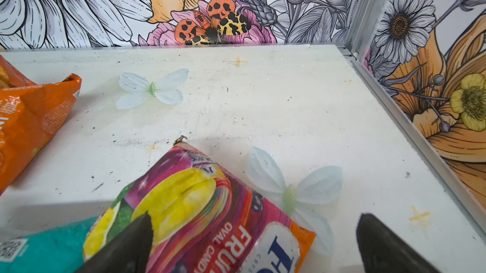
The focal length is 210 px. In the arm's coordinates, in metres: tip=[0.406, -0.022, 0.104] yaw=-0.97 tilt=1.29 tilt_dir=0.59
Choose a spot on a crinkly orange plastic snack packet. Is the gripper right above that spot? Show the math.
Crinkly orange plastic snack packet: pixel (15, 112)
Going straight down, the gripper lands at: (250, 258)
Offset right in the picture ≈ -0.227 m
Offset up in the picture ≈ 0.112 m
Picture right, in the arm's axes = (cos(yaw), sin(yaw)) = (cos(-0.97), sin(-0.97)) = (0.565, -0.825)
Picture up, in the arm's axes = (-sin(yaw), cos(yaw)) = (0.825, 0.565)
Move = offset right × picture right + offset up × picture up = -0.227 × (0.565, -0.825) + 0.112 × (0.825, 0.565) = (-0.036, 0.251) m
Goal = tip + move = (0.406, -0.022) + (-0.036, 0.251) = (0.370, 0.229) m
Distance to move = √((-0.036)² + 0.251²) = 0.254 m
Lined up (within 0.02 m)? 0.254 ≥ 0.02, so no
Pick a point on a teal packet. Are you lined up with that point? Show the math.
Teal packet: pixel (41, 256)
Going straight down, the gripper lands at: (250, 258)
Offset right in the picture ≈ -0.122 m
Offset up in the picture ≈ 0.000 m
Picture right, in the arm's axes = (cos(yaw), sin(yaw)) = (cos(-0.97), sin(-0.97)) = (0.565, -0.825)
Picture up, in the arm's axes = (-sin(yaw), cos(yaw)) = (0.825, 0.565)
Move = offset right × picture right + offset up × picture up = -0.122 × (0.565, -0.825) + 0.000 × (0.825, 0.565) = (-0.069, 0.101) m
Goal = tip + move = (0.406, -0.022) + (-0.069, 0.101) = (0.337, 0.079) m
Distance to move = √((-0.069)² + 0.101²) = 0.122 m
Lined up (within 0.02 m)? 0.122 ≥ 0.02, so no
